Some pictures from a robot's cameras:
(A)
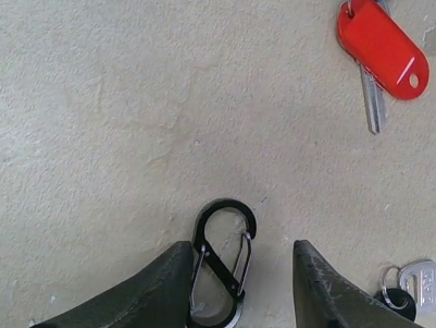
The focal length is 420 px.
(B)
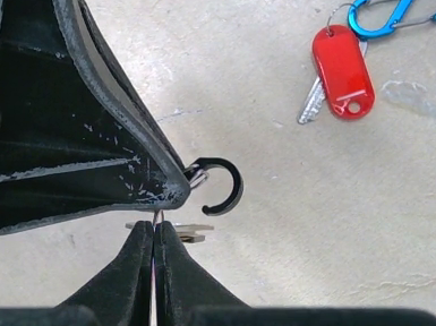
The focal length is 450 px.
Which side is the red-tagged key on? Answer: right
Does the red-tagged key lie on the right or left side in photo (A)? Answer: right
